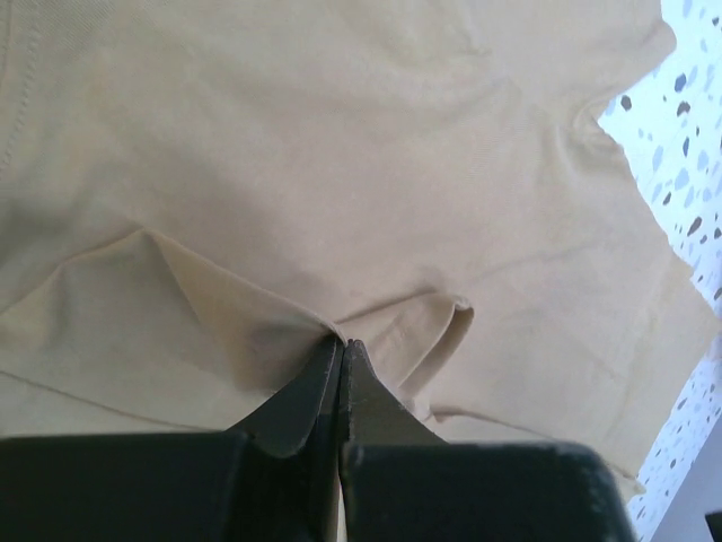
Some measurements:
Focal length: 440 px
The depth of the point at 405,381 is 24.1 centimetres.
The point at 41,141 and the point at 8,377 sit about 7.7 centimetres from each other.
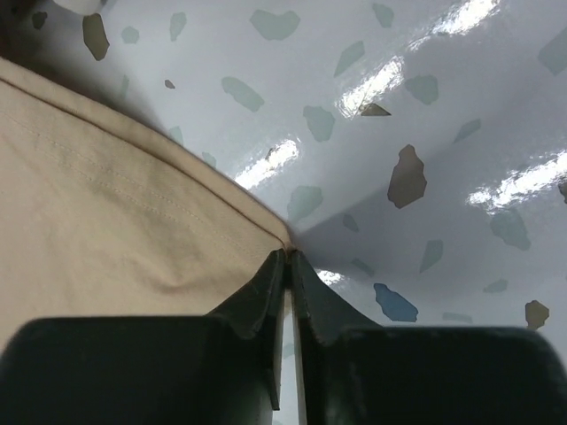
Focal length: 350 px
The depth of the point at 129,19 is 14.1 centimetres.
The point at 129,19 and the point at 241,209 sit about 9.1 centimetres from each other.
